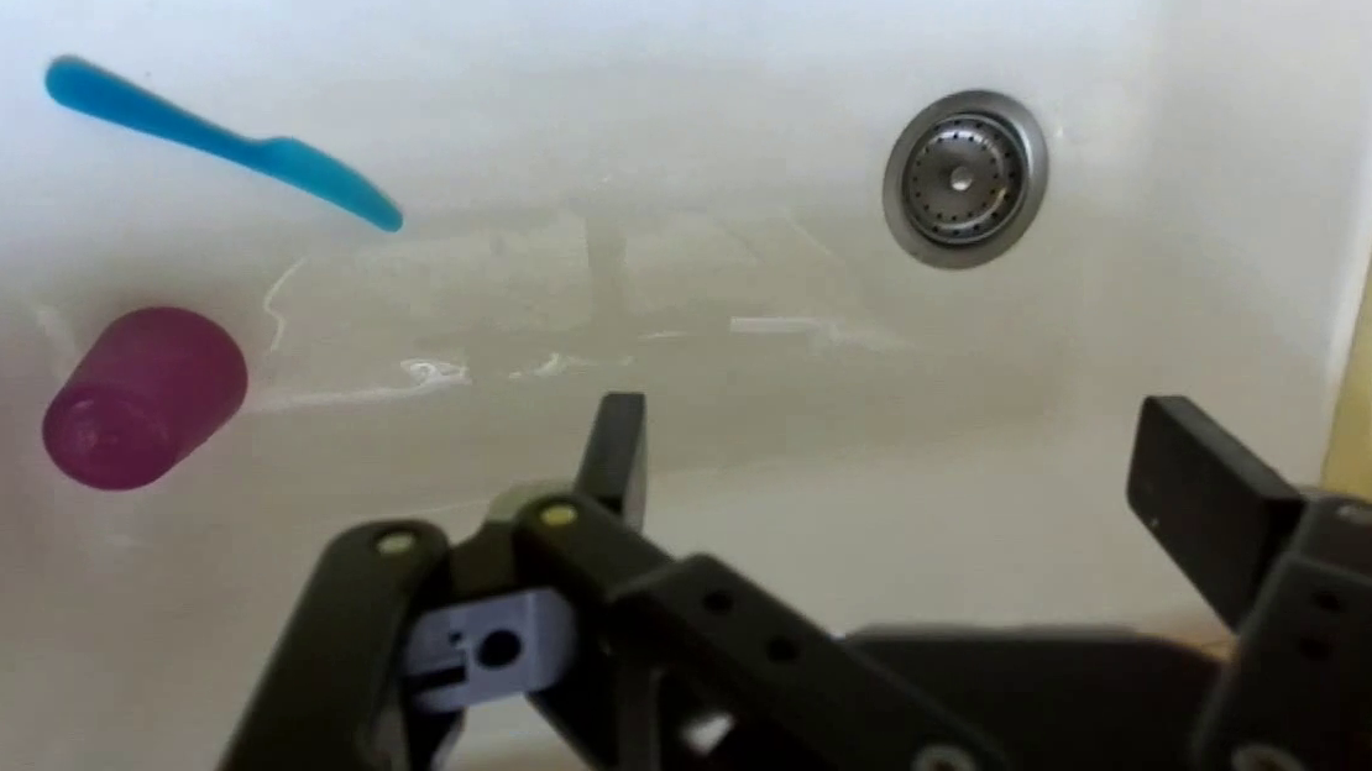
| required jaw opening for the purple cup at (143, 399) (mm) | 69 |
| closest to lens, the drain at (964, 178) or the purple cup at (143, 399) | purple cup |
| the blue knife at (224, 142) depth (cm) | 46.7 |
